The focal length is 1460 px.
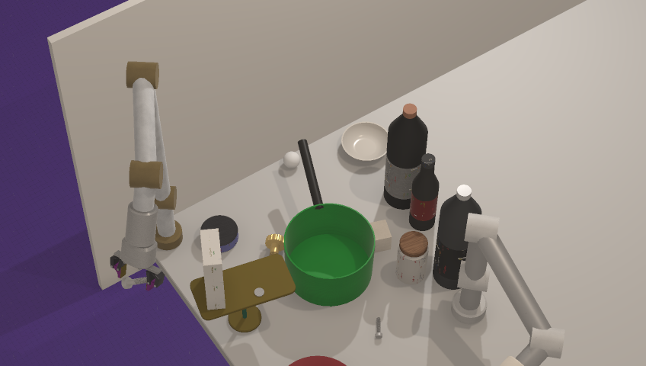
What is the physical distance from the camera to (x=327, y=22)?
370.9cm

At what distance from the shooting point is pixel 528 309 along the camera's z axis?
9.483ft

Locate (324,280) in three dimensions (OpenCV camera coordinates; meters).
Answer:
(0.004, 0.210, 3.130)

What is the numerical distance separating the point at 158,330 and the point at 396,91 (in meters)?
0.95

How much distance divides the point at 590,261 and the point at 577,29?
0.71 meters

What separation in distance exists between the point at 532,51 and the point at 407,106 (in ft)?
2.10

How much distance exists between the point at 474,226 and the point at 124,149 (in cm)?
104.2

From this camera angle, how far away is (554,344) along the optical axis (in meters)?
2.87

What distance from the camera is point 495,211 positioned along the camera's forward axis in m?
3.37

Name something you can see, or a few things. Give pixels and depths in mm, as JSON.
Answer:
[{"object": "cube", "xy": [382, 235], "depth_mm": 3270}]

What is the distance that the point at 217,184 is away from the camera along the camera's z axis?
3.93 metres

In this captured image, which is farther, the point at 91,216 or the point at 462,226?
the point at 91,216

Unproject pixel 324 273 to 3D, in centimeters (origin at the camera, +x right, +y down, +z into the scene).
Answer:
(0.3, 20.2, 326.3)

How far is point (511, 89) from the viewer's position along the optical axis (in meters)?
3.60

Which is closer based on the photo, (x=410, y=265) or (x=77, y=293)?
(x=410, y=265)

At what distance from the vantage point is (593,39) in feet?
12.13

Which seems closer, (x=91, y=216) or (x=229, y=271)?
(x=229, y=271)

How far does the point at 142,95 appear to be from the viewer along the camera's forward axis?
2786mm
